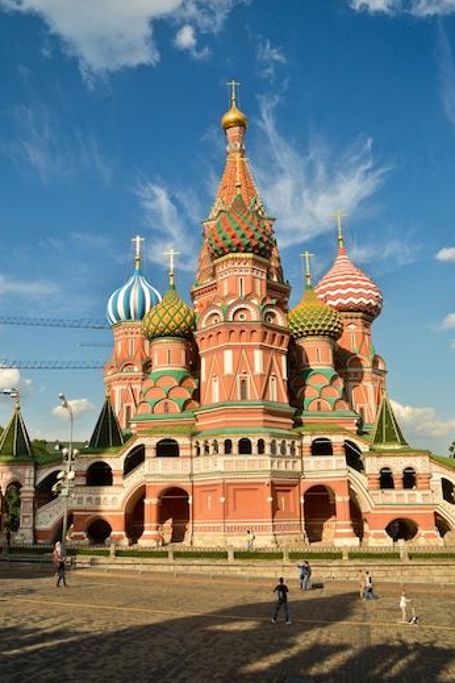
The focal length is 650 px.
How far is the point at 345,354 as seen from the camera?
53.1 m

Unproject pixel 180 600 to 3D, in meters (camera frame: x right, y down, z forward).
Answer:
(-1.53, 8.50, 21.54)

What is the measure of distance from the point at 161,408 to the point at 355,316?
19.0 m

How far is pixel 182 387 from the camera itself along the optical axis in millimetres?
45436

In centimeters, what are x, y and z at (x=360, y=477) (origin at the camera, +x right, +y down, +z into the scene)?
(828, 840, 4085)

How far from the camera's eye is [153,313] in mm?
47704

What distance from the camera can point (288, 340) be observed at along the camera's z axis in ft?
143

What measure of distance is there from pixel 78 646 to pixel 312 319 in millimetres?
35232

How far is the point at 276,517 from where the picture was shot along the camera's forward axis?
125 feet

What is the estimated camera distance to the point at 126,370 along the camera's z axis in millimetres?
55586

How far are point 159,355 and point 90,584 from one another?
2309cm

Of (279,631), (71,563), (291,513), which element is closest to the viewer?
(279,631)

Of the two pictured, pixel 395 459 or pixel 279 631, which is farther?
pixel 395 459

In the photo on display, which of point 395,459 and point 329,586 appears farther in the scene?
point 395,459

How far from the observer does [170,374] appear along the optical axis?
150 feet

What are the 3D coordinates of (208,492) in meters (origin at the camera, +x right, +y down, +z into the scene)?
(-1.14, 9.04, 39.23)

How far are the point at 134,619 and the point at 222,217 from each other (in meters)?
30.4

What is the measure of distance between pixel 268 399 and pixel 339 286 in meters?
18.0

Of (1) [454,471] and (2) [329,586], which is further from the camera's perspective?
(1) [454,471]

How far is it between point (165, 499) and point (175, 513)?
1172mm

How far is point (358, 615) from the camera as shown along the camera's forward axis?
19.0m

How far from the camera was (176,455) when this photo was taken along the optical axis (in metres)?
46.1

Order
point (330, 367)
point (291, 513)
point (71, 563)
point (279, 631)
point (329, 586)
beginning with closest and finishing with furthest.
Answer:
1. point (279, 631)
2. point (329, 586)
3. point (71, 563)
4. point (291, 513)
5. point (330, 367)
